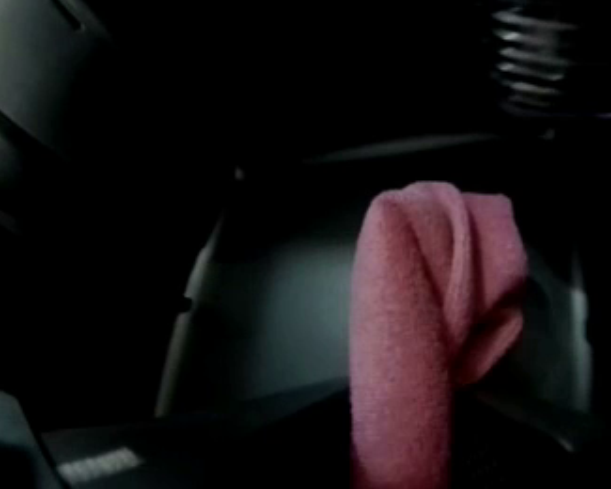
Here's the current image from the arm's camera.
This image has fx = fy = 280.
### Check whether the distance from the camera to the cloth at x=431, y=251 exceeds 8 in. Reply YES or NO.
NO.

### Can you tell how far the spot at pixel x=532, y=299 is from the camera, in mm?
It's about 102 mm away.

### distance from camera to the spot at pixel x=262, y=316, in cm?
It's about 19.1 cm away.

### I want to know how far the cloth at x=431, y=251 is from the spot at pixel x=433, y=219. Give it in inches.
It's about 0.4 in.

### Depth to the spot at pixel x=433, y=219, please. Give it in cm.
About 8.4 cm from the camera.

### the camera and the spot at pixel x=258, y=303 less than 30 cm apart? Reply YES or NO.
YES.

